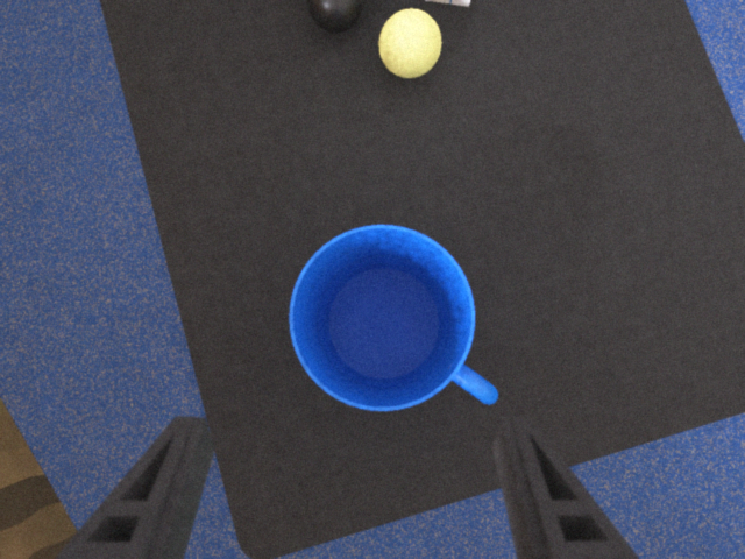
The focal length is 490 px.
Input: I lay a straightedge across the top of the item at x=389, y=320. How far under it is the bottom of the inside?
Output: 105 mm.
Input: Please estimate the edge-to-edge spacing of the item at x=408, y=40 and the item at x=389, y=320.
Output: 129 mm.
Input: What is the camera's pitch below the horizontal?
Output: 83°.
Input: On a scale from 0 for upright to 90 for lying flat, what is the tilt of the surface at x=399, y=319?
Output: 90°.
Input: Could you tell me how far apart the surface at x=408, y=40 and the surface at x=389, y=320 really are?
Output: 184 mm.
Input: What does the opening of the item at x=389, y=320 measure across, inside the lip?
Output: 83 mm.
